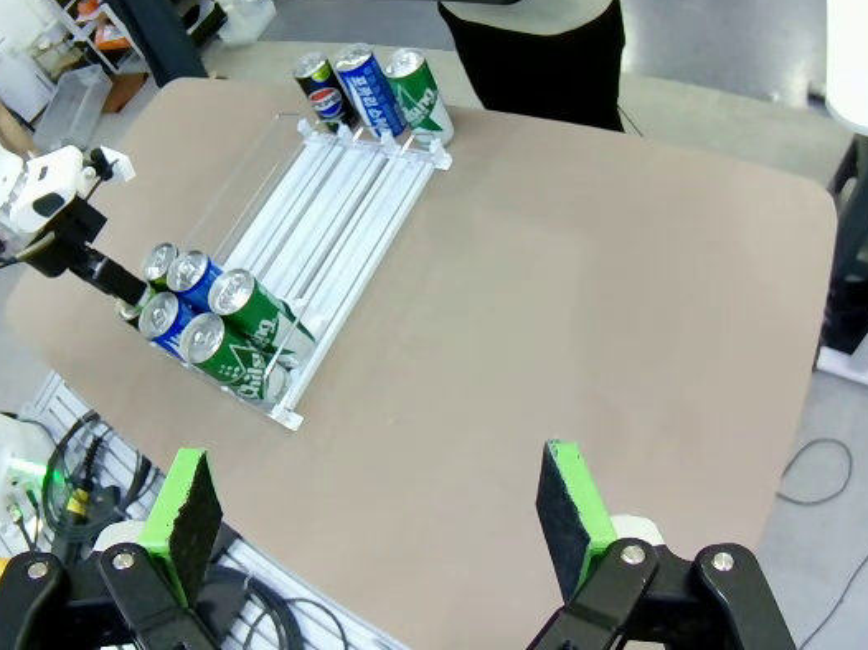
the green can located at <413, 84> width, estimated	50 mm
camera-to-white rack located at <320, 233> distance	753 mm
